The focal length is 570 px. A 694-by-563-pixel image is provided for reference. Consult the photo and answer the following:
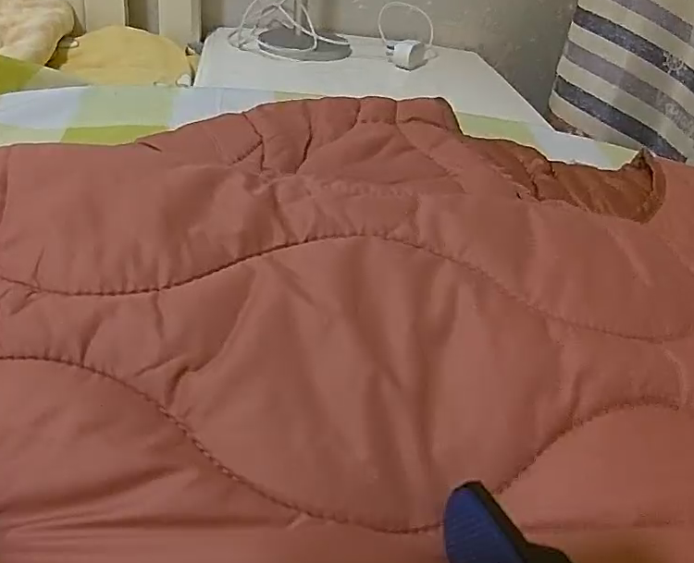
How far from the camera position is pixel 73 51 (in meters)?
0.754

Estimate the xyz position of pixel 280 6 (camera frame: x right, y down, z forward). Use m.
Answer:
(-0.093, -0.485, 0.926)

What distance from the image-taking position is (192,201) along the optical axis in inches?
5.87

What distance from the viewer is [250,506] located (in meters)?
0.104

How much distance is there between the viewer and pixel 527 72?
3.483 ft

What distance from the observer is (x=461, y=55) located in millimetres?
969

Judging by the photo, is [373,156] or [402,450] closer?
[402,450]

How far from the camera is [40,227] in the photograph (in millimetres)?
133

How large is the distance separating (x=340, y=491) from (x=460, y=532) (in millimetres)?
27

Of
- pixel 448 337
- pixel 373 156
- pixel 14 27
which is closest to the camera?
pixel 448 337

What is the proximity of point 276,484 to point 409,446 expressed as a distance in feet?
0.104

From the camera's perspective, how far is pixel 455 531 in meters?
0.106

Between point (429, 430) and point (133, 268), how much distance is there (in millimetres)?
80

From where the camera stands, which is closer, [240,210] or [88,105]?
[240,210]

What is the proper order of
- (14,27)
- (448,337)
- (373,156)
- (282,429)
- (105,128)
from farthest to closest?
1. (14,27)
2. (105,128)
3. (373,156)
4. (448,337)
5. (282,429)

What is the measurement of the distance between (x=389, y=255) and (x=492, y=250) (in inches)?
1.36

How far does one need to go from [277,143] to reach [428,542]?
171 millimetres

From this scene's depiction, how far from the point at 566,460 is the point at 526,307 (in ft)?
0.145

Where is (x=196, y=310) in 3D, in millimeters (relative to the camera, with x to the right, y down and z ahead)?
(-34, 6, 128)

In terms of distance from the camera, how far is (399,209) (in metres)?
0.168

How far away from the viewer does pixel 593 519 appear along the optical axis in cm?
11.8

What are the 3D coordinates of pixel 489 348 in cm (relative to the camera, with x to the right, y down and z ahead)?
(3.7, 1.6, 14.3)
